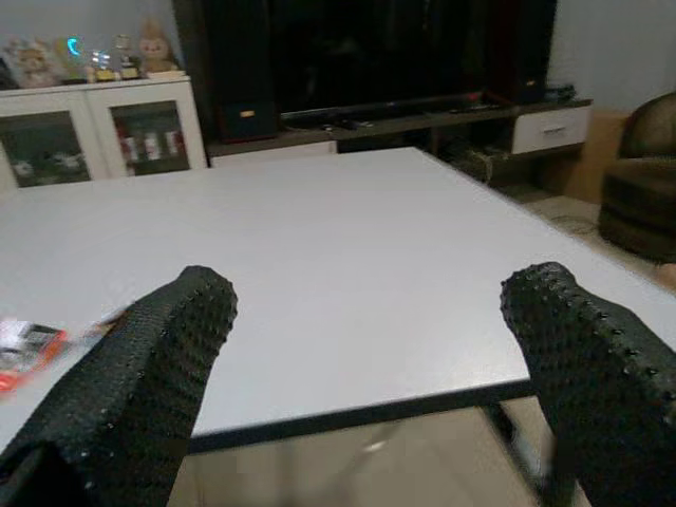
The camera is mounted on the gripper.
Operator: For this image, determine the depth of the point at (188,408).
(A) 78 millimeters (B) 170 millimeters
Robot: (A) 78 millimeters
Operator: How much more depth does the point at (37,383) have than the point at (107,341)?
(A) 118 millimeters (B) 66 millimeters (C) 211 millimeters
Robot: (C) 211 millimeters
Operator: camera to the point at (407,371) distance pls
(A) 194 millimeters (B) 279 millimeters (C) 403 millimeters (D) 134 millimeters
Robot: (B) 279 millimeters
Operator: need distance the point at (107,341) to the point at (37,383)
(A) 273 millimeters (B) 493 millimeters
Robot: (A) 273 millimeters
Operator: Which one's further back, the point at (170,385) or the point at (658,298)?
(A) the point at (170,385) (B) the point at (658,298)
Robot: (B) the point at (658,298)
